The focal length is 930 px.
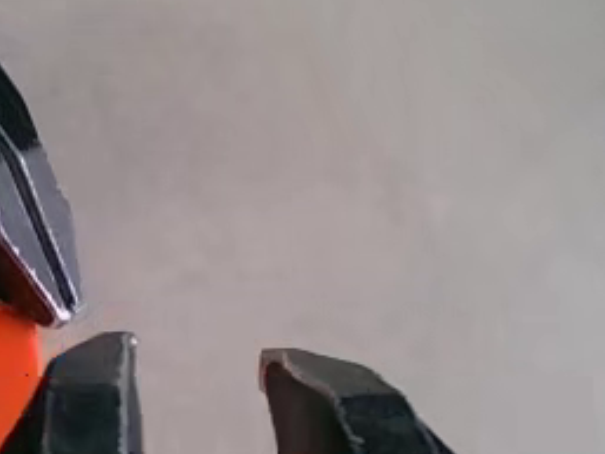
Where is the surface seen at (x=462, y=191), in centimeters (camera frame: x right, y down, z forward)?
(3.7, -0.8, 23.1)

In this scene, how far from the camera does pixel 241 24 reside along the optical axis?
0.815 ft

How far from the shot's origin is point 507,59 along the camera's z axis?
0.276m

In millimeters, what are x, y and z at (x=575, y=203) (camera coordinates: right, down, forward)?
(65, -6, 240)

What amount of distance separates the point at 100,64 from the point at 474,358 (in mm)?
109

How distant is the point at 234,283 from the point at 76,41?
0.255 feet

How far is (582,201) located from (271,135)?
79 millimetres

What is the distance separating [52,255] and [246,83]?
0.088 meters

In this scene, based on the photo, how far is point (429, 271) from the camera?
0.210 m

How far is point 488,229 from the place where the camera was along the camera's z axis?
224 millimetres

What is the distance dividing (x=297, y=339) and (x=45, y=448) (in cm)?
11.7

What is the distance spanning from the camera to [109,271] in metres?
0.182

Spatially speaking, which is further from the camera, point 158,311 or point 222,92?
point 222,92

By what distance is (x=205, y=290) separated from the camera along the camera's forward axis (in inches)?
7.36

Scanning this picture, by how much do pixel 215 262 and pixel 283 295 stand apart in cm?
1.6

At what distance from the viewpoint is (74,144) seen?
0.658ft

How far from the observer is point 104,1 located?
0.237m

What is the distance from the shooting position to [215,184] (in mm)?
207

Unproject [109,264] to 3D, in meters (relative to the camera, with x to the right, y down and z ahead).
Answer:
(-0.039, 0.008, 0.183)
